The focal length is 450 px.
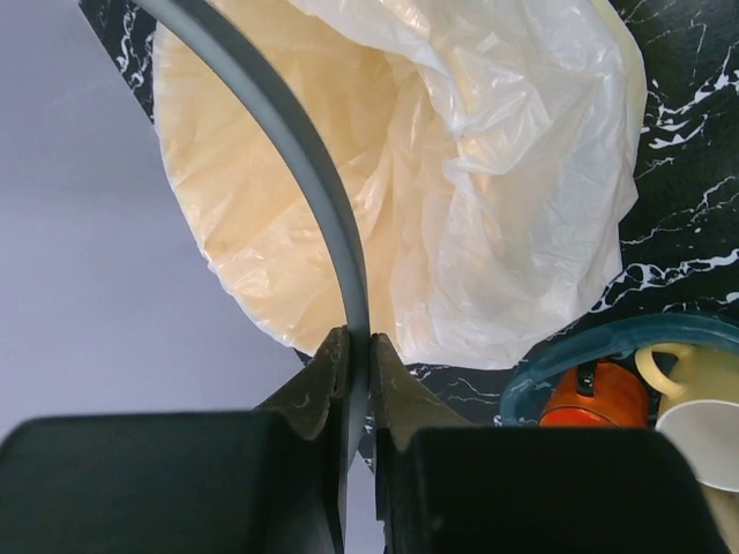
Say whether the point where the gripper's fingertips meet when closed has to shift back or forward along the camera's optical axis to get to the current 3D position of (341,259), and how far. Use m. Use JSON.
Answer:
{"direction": "back", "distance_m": 0.019}

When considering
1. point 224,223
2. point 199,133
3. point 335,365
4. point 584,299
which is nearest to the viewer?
point 335,365

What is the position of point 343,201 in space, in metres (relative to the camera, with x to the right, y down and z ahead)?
(-0.008, -0.022, 0.125)

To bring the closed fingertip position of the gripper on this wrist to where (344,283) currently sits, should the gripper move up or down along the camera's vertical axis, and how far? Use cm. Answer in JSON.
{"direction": "up", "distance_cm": 1.9}

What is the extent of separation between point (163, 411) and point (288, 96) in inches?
25.46

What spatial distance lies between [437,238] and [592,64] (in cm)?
10.8

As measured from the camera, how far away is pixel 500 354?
23.7 centimetres

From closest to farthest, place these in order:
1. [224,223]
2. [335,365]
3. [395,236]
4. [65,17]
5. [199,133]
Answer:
1. [335,365]
2. [199,133]
3. [224,223]
4. [395,236]
5. [65,17]

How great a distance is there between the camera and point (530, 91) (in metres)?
0.183

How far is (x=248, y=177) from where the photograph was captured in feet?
1.145

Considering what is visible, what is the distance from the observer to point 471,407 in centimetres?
60.2

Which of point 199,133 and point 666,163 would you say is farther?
point 666,163

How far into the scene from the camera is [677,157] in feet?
1.137

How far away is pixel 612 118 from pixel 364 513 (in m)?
0.778

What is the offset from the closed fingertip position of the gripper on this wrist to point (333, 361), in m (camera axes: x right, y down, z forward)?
(-0.007, 0.000, -0.040)

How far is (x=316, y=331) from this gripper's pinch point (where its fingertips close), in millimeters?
177

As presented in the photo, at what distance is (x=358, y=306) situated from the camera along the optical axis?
0.135 meters

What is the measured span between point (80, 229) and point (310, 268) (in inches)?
18.79

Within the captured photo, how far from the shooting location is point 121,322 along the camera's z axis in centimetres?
64.3

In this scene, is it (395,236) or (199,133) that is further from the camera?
(395,236)

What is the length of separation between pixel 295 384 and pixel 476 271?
0.420 ft

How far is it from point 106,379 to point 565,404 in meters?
0.576

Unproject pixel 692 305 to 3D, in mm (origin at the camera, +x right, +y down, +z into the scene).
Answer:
(279, 21, 387)

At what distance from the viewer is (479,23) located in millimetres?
189

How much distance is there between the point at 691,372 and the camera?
1.129 feet

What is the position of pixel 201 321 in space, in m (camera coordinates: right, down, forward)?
(-0.271, 0.064, 0.718)

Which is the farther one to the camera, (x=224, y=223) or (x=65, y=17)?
(x=65, y=17)
